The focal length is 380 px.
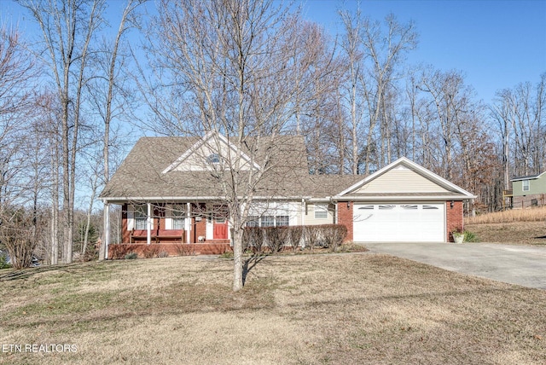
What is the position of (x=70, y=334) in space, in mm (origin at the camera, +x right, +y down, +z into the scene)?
(-3095, 2326, 5770)

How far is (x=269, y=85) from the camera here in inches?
303

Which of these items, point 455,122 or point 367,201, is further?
point 455,122

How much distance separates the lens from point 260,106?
7.78 meters

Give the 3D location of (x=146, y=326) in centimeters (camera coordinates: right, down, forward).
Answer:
(-204, 232, 609)

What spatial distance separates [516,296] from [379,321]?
132 inches

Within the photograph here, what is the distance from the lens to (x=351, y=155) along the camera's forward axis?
29516 millimetres

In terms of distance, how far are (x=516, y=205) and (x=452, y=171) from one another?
11556mm

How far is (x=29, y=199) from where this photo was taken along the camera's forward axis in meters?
8.78

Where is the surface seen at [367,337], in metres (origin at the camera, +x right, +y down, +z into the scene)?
(1.35, 2.22, 5.42)

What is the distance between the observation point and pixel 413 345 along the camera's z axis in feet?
16.6

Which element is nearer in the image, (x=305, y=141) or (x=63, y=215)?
(x=305, y=141)

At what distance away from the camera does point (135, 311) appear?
6969 mm

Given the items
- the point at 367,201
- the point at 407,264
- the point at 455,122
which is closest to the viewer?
the point at 407,264

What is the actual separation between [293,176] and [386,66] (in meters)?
25.4

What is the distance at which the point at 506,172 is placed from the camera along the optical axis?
47.3 m

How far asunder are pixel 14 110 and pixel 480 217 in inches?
1135

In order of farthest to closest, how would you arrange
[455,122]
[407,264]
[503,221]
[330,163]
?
1. [455,122]
2. [503,221]
3. [407,264]
4. [330,163]

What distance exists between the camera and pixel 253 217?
8867 mm

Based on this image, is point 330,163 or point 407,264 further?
point 407,264

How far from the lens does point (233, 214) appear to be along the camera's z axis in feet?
26.3

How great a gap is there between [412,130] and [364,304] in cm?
3574

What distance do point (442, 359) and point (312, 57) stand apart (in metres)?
5.70
